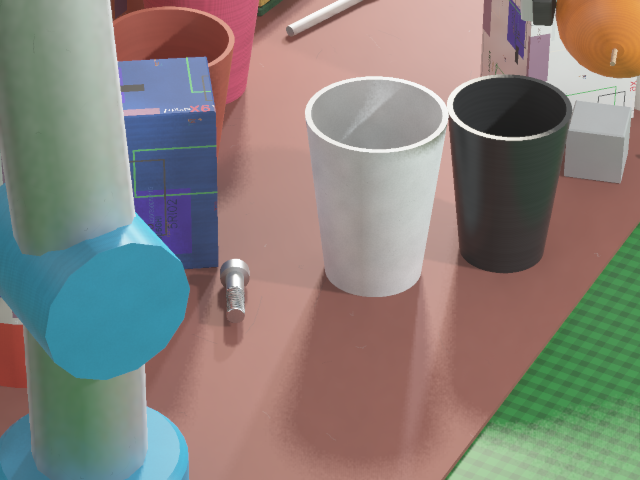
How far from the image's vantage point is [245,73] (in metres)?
1.565

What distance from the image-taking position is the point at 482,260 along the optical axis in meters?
1.424

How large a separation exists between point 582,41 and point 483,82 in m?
0.154

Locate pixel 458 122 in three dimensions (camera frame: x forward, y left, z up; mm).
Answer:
(1380, -72, 61)

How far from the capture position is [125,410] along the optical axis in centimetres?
120.7

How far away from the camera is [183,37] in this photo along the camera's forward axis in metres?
1.494

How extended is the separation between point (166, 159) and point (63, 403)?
0.731 feet

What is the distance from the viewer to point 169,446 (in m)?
1.248

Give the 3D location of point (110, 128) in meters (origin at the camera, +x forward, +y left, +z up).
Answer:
(1.124, 0.088, 0.047)

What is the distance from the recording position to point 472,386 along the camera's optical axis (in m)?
1.344

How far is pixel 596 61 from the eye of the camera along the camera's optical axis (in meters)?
1.271

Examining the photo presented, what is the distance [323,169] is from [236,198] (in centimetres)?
12.7

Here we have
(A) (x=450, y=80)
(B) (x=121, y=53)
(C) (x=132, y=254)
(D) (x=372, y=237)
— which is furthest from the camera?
(A) (x=450, y=80)

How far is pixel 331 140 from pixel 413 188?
50 millimetres

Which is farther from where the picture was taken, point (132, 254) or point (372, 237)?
point (372, 237)

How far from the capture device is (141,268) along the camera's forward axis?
45.36 inches

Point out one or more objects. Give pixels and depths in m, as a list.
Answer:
- block (597, 142): 1.485 m

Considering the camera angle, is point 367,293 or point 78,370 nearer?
point 78,370
